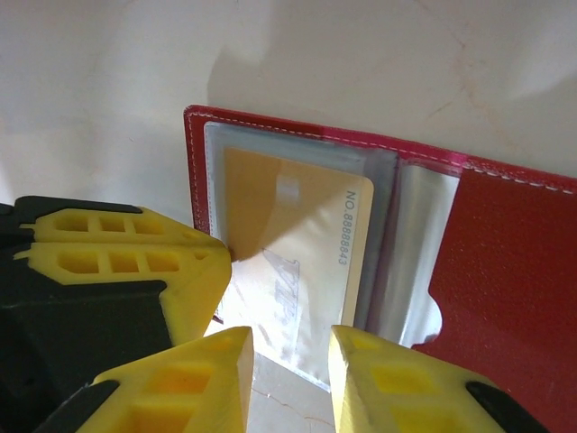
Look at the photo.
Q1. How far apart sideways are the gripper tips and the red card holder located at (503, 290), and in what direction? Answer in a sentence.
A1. To line the gripper up with the red card holder located at (503, 290), it needs to move 5.6cm to the right.

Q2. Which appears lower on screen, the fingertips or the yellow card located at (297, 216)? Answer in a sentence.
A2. In the picture, the fingertips appear lower than the yellow card located at (297, 216).

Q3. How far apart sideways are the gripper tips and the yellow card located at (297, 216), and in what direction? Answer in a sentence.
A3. To line the gripper up with the yellow card located at (297, 216), it needs to move 0.2cm to the right.

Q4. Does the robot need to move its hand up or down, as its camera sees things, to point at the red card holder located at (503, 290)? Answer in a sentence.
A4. In the camera picture, the vertical way to aim at the red card holder located at (503, 290) is up.

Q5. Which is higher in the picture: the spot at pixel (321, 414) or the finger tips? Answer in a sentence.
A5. In the picture, the finger tips appear higher than the spot at pixel (321, 414).

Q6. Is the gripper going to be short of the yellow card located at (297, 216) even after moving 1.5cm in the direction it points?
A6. yes

